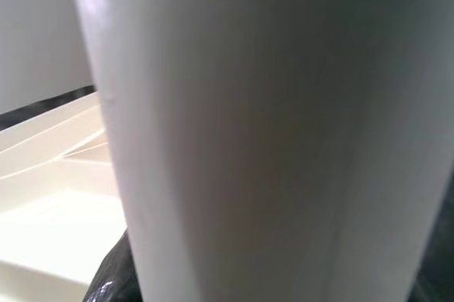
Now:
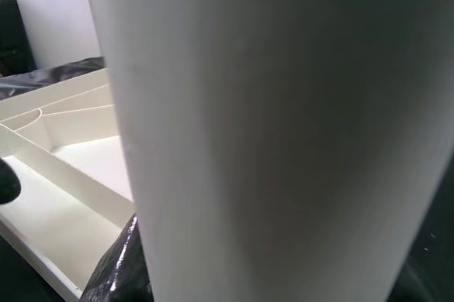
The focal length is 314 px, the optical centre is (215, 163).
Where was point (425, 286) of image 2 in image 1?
on the gripper
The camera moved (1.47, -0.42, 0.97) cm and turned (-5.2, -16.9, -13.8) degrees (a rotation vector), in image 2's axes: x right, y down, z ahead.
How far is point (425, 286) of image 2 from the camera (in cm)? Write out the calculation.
Same point in image 1: it moves with the camera, so can't triangulate
Estimated depth: about 6.2 cm
